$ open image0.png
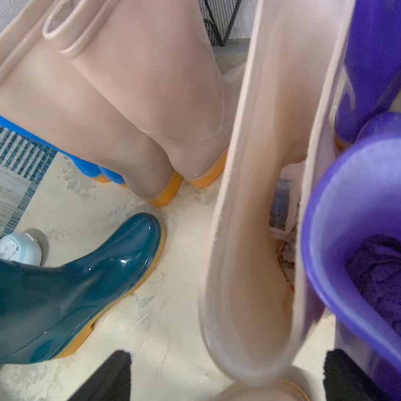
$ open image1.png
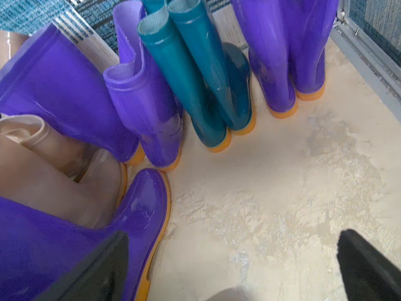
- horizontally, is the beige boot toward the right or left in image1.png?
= left
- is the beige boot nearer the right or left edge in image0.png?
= left
